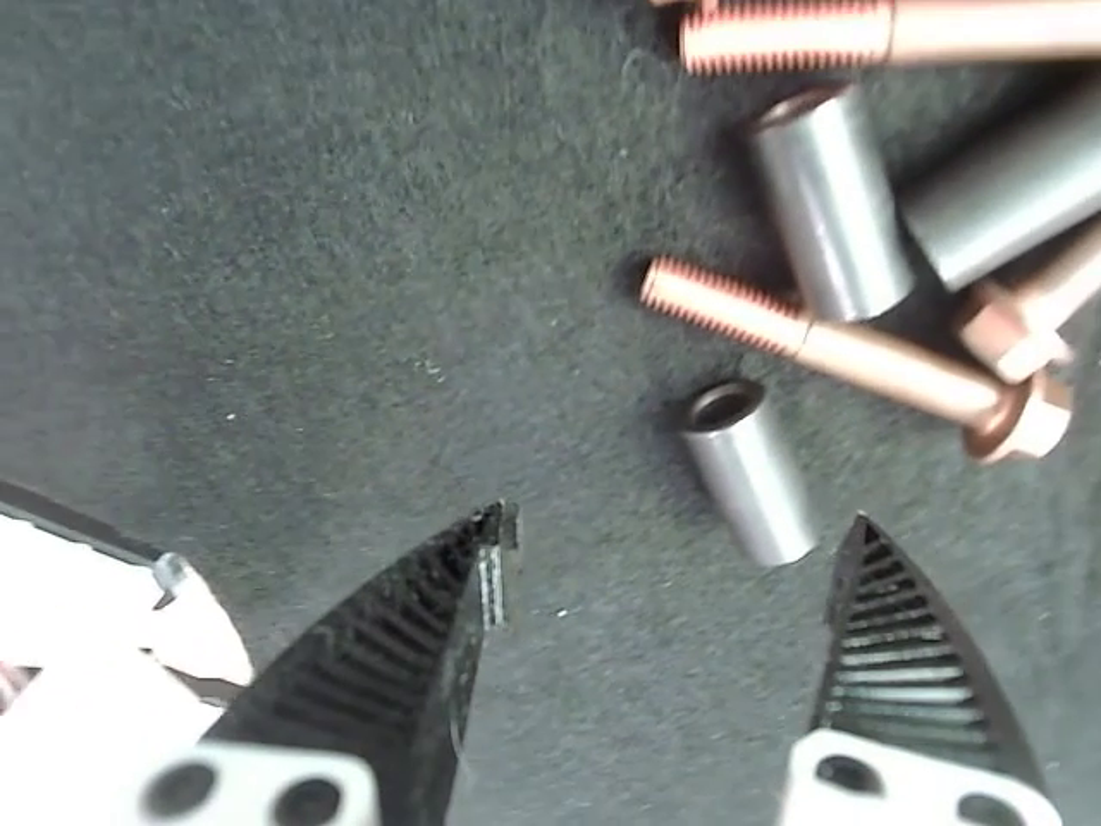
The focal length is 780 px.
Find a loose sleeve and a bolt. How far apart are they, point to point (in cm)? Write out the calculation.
Loose sleeve: at (752, 477), depth: about 16.6 cm
Bolt: at (830, 350), depth: about 15.0 cm
Offset in the image plane: about 2.8 cm
Depth offset = 16.6 - 15.0 = 1.6 cm
Distance = sqrt(offset in the image plane^2 + depth offset^2) = sqrt(2.8^2 + 1.6^2) = 3.2 cm
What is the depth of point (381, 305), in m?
0.160
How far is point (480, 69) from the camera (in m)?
0.137
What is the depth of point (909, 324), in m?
0.155
